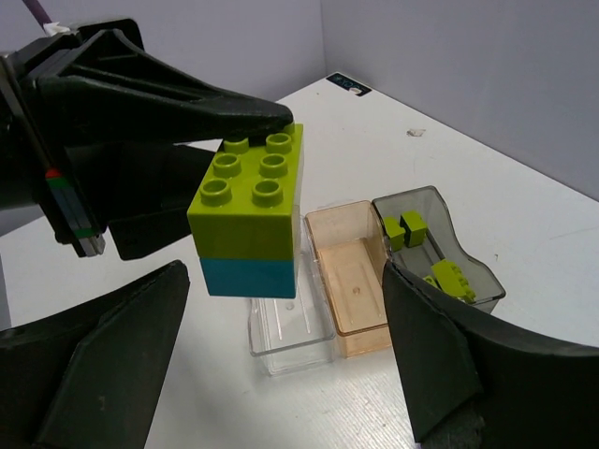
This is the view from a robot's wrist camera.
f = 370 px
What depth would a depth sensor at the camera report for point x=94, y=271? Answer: Its depth is about 50.7 cm.
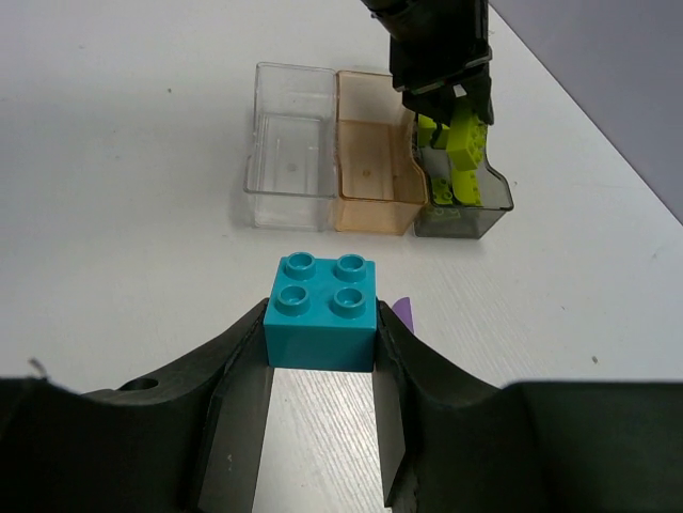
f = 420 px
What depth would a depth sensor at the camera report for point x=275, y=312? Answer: Its depth is about 12.2 cm.
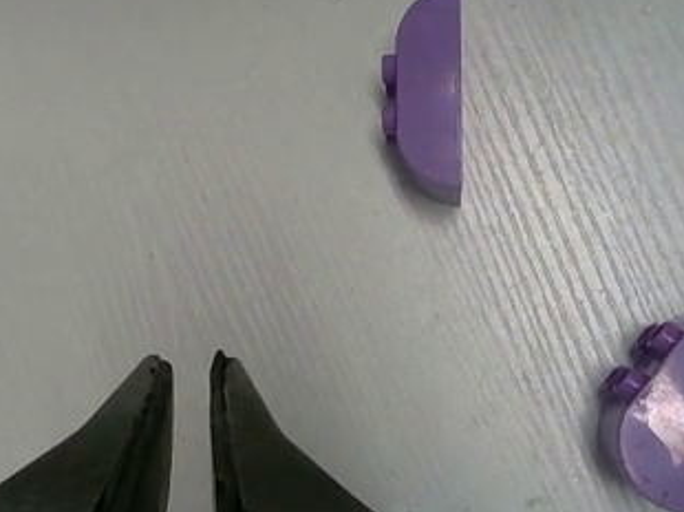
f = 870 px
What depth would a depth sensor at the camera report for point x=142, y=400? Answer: Its depth is about 11.7 cm.
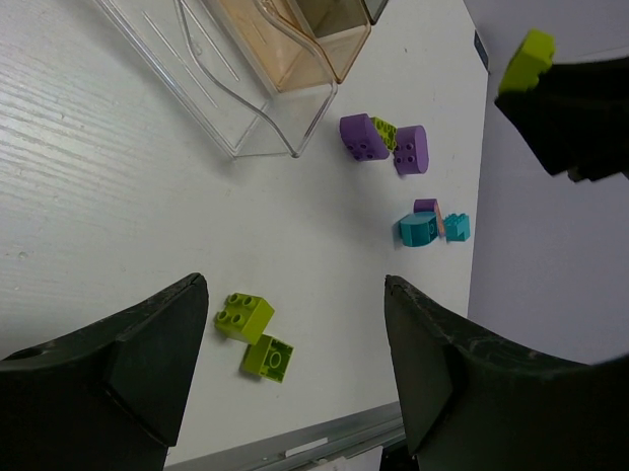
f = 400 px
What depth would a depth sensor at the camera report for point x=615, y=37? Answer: Its depth is about 77.1 cm.
